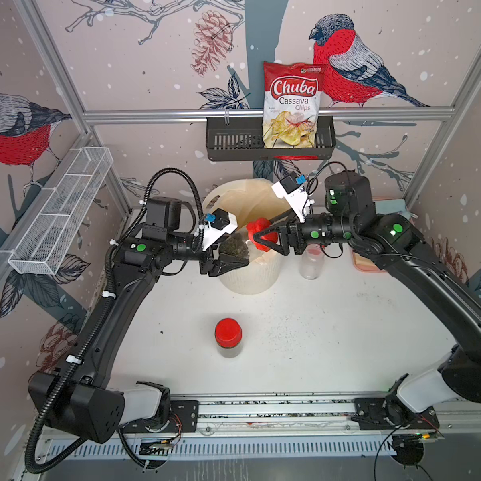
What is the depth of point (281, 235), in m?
0.55
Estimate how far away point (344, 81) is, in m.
0.92
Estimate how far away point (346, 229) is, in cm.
51.5
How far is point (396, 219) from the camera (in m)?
0.48
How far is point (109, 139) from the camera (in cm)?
104.4
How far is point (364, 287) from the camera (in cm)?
100.2
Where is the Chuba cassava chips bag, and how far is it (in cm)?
(291, 91), 85.8 cm
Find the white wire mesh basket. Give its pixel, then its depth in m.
(61, 207), 0.811 m
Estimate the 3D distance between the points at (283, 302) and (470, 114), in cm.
85.3
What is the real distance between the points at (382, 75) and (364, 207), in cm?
64.7
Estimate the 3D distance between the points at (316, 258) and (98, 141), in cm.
85.8
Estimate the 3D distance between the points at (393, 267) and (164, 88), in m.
0.85
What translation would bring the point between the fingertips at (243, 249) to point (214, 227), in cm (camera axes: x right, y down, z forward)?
-5.5, -4.8, -10.2
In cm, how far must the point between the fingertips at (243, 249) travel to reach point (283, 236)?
15.2
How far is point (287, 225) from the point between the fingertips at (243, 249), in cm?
16.7
